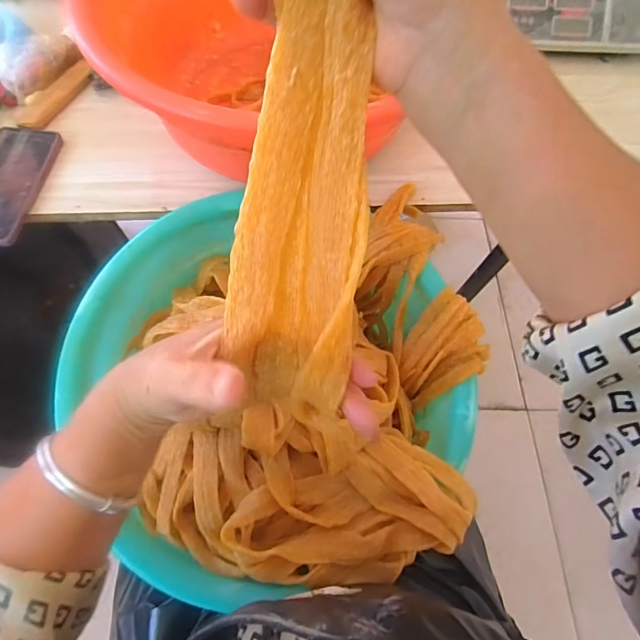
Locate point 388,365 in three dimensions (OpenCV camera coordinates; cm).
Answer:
(7.6, 4.9, 50.7)

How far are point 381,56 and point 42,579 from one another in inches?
13.18

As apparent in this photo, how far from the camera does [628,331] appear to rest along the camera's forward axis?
215 mm

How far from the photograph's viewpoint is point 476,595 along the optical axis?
1.618ft

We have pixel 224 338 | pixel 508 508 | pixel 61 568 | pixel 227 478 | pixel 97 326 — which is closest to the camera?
pixel 224 338

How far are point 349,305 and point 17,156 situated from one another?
51.5 centimetres

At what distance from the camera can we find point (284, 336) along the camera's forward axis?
246 mm

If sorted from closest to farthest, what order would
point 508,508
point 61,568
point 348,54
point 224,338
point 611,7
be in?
point 348,54 < point 224,338 < point 61,568 < point 611,7 < point 508,508

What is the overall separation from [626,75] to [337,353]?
2.505 feet

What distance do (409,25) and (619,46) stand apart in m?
0.732

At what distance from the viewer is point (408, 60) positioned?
196mm

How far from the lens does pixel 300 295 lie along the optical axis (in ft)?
0.779

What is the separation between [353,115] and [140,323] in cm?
42.4

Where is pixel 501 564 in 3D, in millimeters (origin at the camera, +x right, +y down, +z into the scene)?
(374, 502, 981)

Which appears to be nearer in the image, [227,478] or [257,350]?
[257,350]

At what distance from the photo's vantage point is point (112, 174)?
1.814 feet

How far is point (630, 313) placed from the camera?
0.212 meters

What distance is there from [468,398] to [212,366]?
35.0 centimetres

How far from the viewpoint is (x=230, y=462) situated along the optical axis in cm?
44.1

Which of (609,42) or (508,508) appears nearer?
(609,42)

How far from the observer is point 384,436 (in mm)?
465

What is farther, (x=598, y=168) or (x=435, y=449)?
(x=435, y=449)

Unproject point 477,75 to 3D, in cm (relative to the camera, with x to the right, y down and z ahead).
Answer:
(6.9, -10.7, 18.8)
